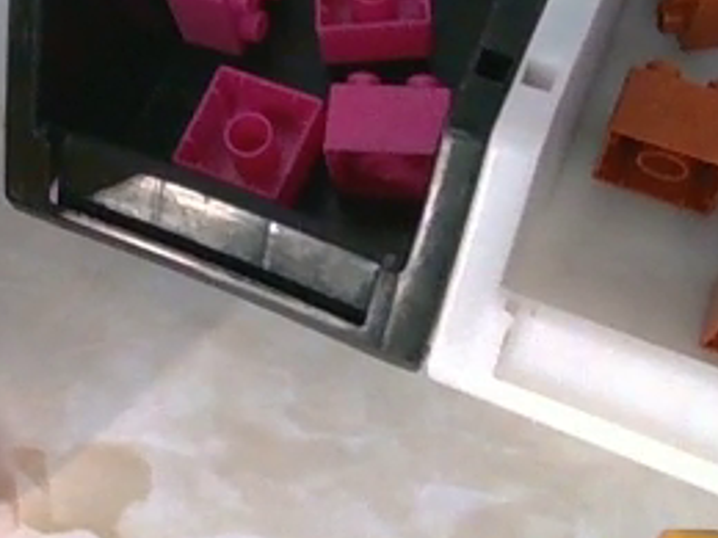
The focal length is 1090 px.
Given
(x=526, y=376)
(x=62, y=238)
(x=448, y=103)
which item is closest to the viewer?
(x=526, y=376)

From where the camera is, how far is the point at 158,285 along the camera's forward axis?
0.308 meters

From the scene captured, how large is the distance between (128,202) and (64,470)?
0.076 metres

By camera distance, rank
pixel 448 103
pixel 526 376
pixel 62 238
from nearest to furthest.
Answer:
1. pixel 526 376
2. pixel 448 103
3. pixel 62 238

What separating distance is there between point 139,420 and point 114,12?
0.111 m

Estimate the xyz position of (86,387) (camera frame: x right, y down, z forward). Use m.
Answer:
(-0.076, 0.033, 0.300)

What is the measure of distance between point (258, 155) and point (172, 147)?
0.040 meters

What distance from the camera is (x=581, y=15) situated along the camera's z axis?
0.770ft

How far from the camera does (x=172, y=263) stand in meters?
0.277

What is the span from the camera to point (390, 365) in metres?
0.295

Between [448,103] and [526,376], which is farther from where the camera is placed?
[448,103]

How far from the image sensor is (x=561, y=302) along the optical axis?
0.961ft

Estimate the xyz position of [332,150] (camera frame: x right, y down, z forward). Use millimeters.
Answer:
(-7, -31, 279)

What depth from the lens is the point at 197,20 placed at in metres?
0.310

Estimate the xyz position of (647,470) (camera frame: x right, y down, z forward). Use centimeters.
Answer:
(7.0, 4.9, 28.1)

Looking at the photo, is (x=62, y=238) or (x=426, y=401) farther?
(x=62, y=238)

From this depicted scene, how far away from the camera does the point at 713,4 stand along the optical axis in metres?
0.290

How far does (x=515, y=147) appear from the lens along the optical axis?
227 mm

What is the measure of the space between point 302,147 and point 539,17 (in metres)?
0.079

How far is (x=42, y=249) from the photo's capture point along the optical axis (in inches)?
12.40

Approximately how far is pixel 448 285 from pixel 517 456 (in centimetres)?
5.9

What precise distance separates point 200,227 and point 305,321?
3.5cm
